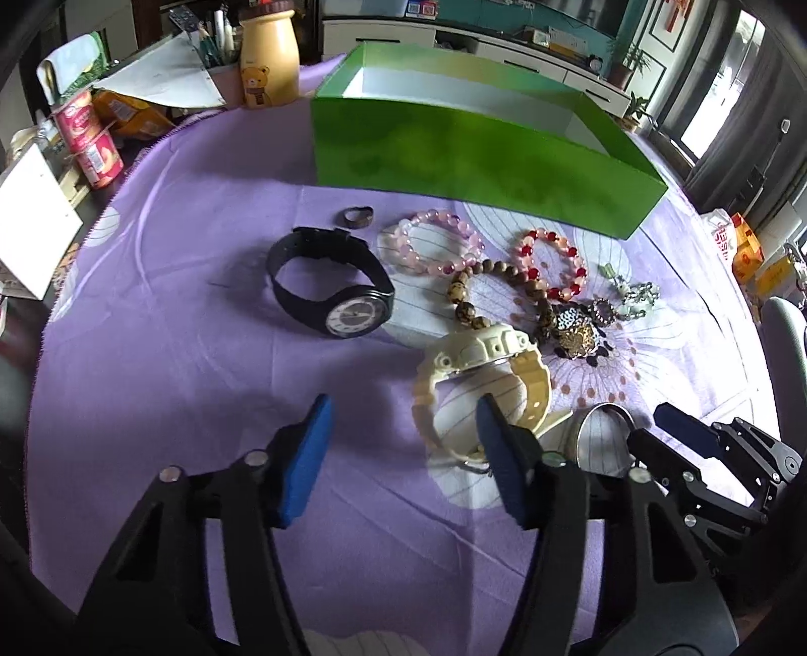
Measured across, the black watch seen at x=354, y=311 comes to 5.4 centimetres.
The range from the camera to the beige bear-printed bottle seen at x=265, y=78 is 24.2 centimetres.
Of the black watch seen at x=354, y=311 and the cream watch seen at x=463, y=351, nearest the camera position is the cream watch.
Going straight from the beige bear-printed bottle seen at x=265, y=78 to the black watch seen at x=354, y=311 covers 31.3 centimetres.
